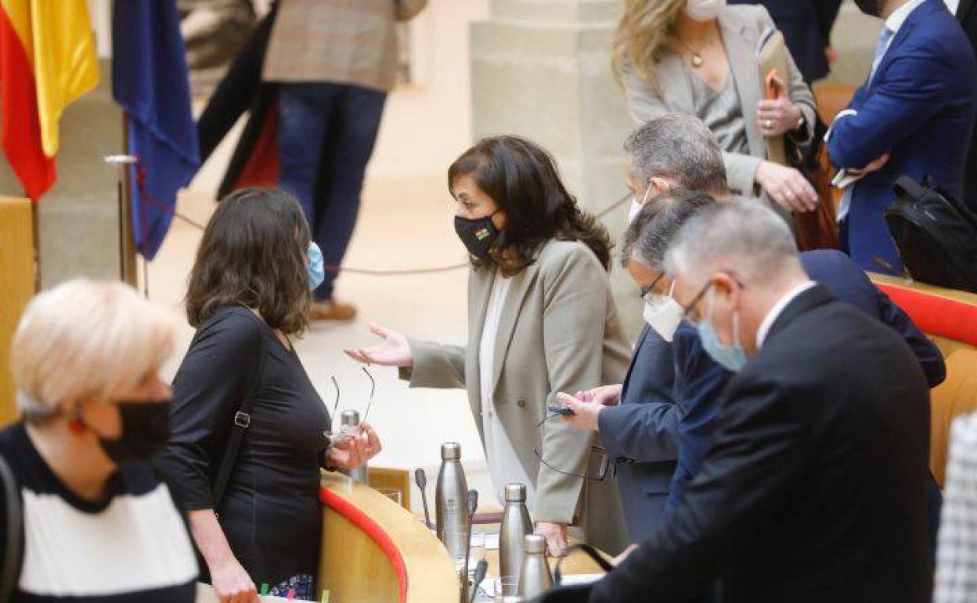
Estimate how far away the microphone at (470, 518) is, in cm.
931.2
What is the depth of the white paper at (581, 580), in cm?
822.7
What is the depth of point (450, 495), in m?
9.61
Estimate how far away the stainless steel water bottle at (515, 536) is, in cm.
878.1
